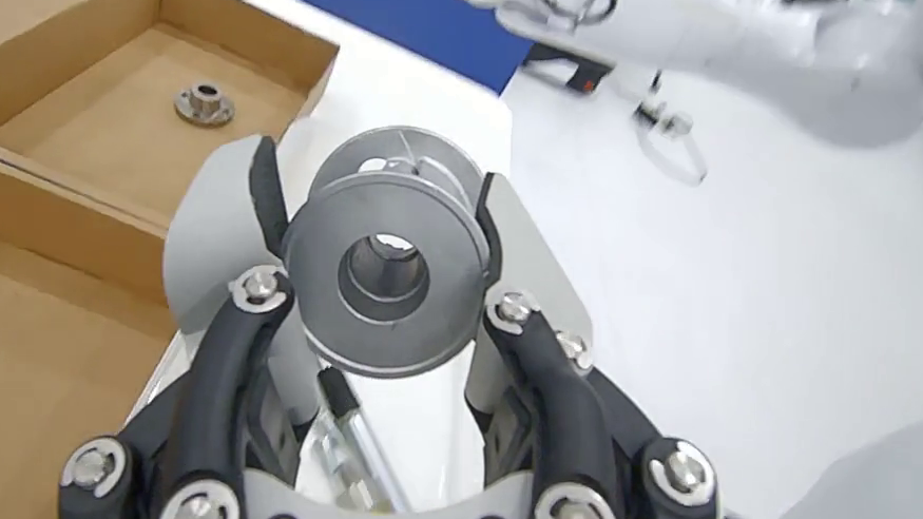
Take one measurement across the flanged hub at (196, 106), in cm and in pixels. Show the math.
Physical size ≈ 5.4 cm
Edges: (175, 106), (233, 106)
Size in pixels = 233 - 175 = 58 px
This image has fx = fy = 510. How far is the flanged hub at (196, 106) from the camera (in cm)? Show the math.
Depth = focal length × physical size / size in pixels = 510 × 5.4 / 58 = 47.5 cm
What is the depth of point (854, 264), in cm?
239.0
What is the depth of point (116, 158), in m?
0.41
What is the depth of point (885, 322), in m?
2.12
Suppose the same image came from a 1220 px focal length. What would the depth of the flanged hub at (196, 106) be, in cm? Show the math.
Depth = focal length × physical size / size in pixels = 1220 × 5.4 / 58 = 113.6 cm
